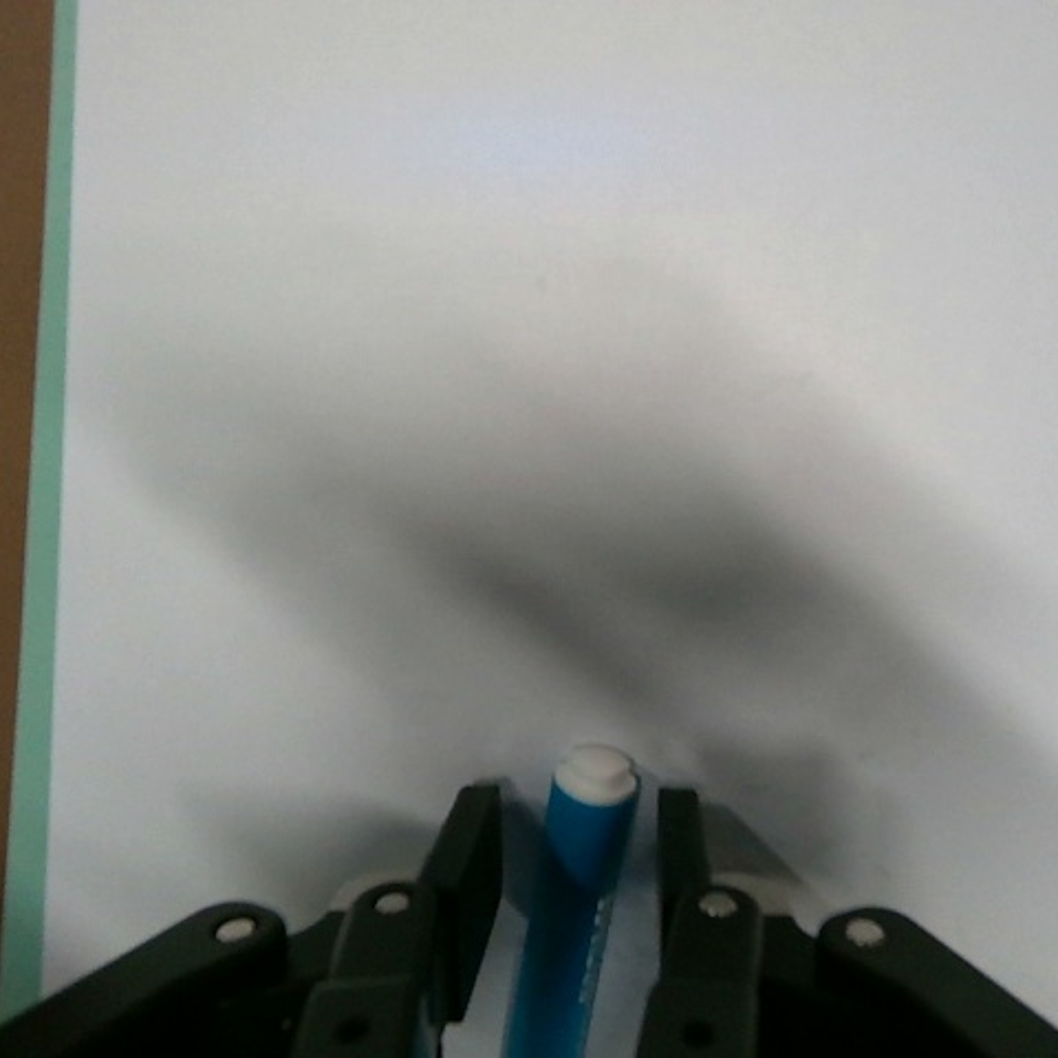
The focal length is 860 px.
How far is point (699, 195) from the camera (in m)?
0.149
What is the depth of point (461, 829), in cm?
14.1
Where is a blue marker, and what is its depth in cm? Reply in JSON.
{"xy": [583, 893], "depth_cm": 15.3}
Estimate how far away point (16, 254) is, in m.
0.156
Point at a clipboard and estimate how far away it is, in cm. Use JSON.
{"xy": [591, 331], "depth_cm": 15.3}
